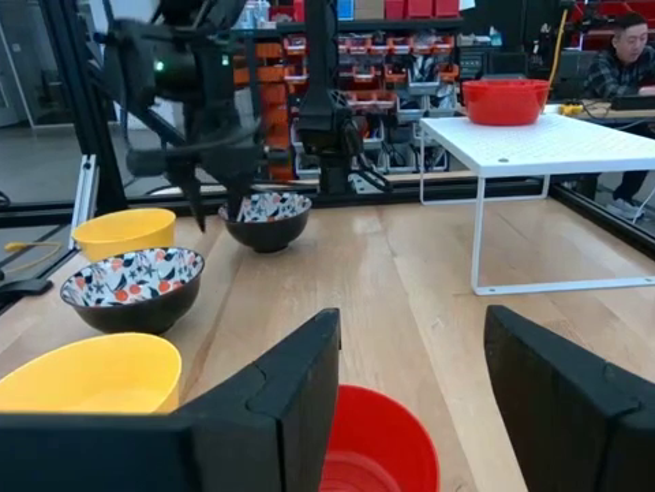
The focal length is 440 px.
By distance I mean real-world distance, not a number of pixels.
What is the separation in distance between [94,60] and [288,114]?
201.2 cm

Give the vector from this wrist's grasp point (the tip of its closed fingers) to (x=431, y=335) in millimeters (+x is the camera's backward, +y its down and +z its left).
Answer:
(-282, 60, -73)

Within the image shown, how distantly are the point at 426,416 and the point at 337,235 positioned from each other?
13.80 inches

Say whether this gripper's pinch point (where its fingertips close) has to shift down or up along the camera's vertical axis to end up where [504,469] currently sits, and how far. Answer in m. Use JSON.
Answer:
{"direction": "down", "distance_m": 0.116}

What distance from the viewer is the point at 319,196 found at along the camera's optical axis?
736 millimetres

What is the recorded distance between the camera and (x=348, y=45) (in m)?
2.139

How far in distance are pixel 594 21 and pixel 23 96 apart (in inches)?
205.16

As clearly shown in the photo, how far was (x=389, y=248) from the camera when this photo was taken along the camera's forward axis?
0.576m

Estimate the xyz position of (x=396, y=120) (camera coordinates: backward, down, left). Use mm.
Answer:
(-2319, -656, -366)

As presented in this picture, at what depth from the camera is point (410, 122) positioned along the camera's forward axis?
229.3cm

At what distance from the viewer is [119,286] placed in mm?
452

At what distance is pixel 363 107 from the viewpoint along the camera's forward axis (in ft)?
7.437

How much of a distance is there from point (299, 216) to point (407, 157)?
1.955 m

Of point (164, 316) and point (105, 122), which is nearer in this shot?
point (164, 316)

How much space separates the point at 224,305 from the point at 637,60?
2.783 m

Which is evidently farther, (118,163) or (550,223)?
(118,163)

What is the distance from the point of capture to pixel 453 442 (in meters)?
0.281

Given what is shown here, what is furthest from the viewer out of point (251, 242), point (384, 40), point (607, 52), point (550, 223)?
point (607, 52)

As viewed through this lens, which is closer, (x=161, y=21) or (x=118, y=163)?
(x=161, y=21)

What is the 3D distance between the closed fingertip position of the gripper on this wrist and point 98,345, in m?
0.304

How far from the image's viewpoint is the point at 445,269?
0.507 metres

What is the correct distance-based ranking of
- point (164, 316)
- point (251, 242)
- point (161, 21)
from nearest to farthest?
point (164, 316) < point (161, 21) < point (251, 242)

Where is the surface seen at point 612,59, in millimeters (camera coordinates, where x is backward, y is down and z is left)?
(-2372, -1057, -1610)

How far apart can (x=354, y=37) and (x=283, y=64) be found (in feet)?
1.678

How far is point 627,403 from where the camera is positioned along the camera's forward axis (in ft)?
0.187

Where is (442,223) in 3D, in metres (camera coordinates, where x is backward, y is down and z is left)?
(-0.641, -0.033, -0.170)

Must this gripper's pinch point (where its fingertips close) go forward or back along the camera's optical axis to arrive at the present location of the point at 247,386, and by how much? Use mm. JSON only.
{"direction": "back", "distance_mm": 40}
